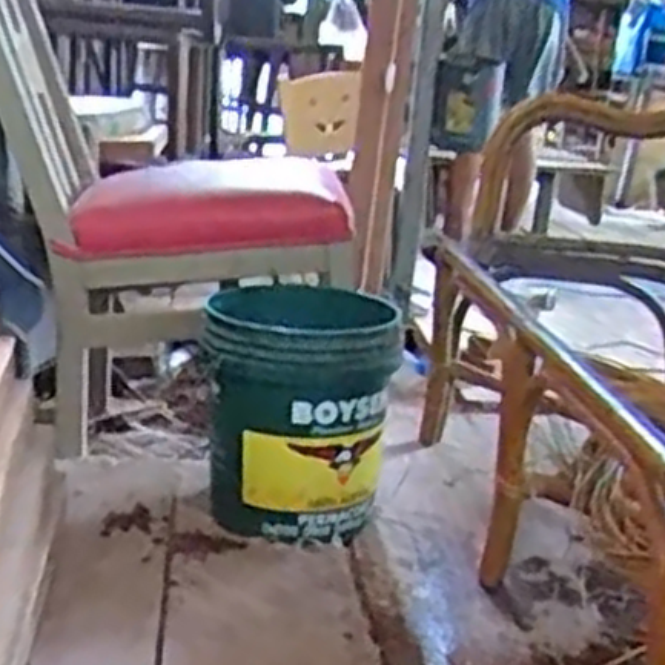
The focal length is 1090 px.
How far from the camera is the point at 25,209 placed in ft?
5.981

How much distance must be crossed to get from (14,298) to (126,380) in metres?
0.767

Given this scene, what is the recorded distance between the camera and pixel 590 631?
1.398 m

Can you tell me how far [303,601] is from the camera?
142.9cm

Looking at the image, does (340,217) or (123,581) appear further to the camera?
(340,217)

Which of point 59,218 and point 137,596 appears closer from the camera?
point 137,596

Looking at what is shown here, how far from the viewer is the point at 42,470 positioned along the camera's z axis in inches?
61.17

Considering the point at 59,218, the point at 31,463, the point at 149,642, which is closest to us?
the point at 149,642

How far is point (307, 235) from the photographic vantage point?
1844 mm

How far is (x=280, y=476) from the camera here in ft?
5.137

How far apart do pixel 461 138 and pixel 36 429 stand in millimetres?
1442

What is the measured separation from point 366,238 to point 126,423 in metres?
0.834

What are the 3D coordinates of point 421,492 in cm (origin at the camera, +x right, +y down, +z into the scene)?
(15.6, 27.9, 189.4)

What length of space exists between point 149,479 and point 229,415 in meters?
0.313

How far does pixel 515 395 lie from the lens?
4.795 feet

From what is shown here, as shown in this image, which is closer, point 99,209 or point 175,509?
point 175,509

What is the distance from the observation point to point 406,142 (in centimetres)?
292.2

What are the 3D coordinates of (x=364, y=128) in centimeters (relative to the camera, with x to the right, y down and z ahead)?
(7.9, -49.9, 269.2)

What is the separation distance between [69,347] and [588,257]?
3.236ft

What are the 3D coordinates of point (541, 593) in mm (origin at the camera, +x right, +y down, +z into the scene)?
(291, 364, 1502)

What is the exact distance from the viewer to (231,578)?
1468 mm

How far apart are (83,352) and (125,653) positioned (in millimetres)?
770

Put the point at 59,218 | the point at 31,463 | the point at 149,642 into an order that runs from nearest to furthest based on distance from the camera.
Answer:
1. the point at 149,642
2. the point at 31,463
3. the point at 59,218
